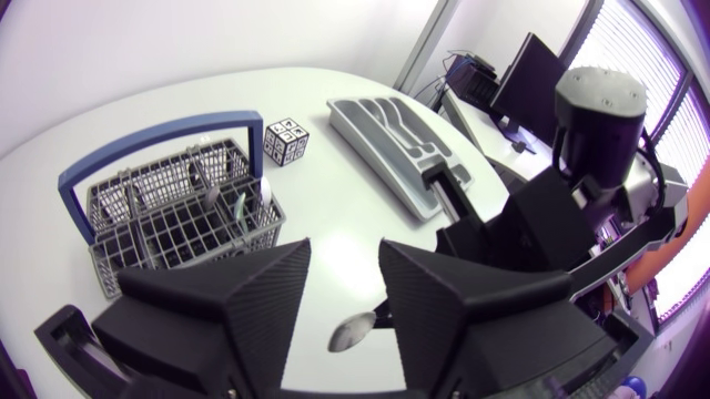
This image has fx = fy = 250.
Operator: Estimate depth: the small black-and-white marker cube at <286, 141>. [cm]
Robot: 43.7 centimeters
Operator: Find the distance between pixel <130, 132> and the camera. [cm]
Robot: 38.6 centimeters
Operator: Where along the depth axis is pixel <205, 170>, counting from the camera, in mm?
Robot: 287 millimeters
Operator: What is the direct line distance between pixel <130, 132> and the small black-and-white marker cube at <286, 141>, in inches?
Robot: 14.2 inches
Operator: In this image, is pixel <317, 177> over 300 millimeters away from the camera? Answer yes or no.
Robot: yes
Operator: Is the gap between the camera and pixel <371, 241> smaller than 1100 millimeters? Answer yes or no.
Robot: yes
